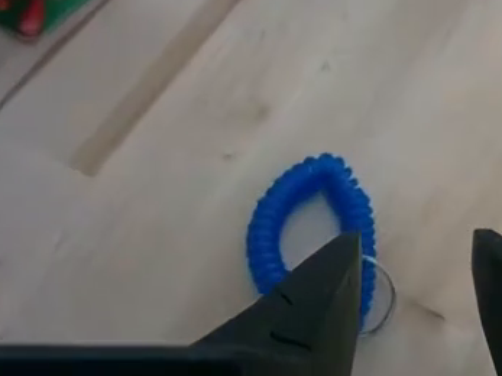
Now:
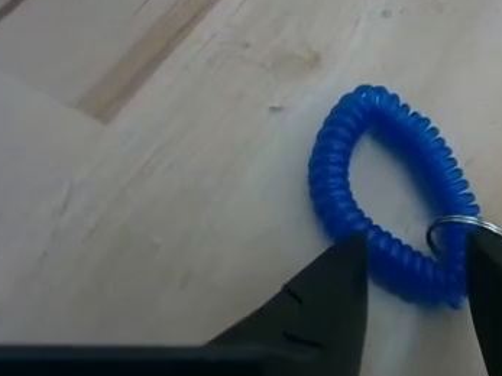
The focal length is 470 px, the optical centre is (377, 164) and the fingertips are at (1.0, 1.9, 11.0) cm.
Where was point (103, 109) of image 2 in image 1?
[91, 163]
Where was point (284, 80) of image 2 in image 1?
[237, 131]
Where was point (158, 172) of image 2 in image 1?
[131, 216]
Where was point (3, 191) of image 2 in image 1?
[12, 236]
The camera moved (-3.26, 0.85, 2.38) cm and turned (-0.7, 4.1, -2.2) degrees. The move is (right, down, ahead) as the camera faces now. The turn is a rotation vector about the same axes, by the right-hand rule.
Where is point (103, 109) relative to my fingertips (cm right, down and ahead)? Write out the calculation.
Same point in image 1: (91, 163)
Lens distortion: small
Without the rotation = (91, 163) rotated by (0.7, -4.1, 2.2) degrees = (43, 145)
Shift in x = 43 - 103 = -60 px
Pixels from centre = 43 - 377 = -334 px
Depth = (focal length * move right - pixels from centre * move ahead) / shift = (470 * (-3.26) - (-334) * 2.38) / (-60) = (-1532.2 - (-794.92)) / (-60) = -737.28 / (-60) = 12.3 cm
Right of the camera = (x - centre x) * depth / focal length = (103 - 377) * 12.3 / 470 = -7.2 cm
Down from the camera = (y - centre y) * depth / focal length = (109 - 164) * 12.3 / 470 = -1.4 cm
From the fingertips = (right, down, depth) - fingertips = (-7.2, -1.4, 12.3) - (1.0, 1.9, 11.0) = (-8.2, -3.3, 1.3) cm
Between the fingers? no
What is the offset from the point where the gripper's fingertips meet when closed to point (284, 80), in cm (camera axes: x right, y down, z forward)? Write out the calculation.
Same point in image 1: (237, 131)
Lens distortion: small
Without the rotation = (237, 131) rotated by (0.7, -4.1, 2.2) degrees = (201, 118)
Shift in x = 201 - 284 = -83 px
Pixels from centre = 201 - 377 = -176 px
Depth = (focal length * move right - pixels from centre * move ahead) / shift = (470 * (-3.26) - (-176) * 2.38) / (-83) = (-1532.2 - (-418.88)) / (-83) = -1113.32 / (-83) = 13.4 cm
Right of the camera = (x - centre x) * depth / focal length = (284 - 377) * 13.4 / 470 = -2.7 cm
Down from the camera = (y - centre y) * depth / focal length = (80 - 164) * 13.4 / 470 = -2.4 cm
From the fingertips = (right, down, depth) - fingertips = (-2.7, -2.4, 13.4) - (1.0, 1.9, 11.0) = (-3.7, -4.3, 2.4) cm
Between the fingers? no
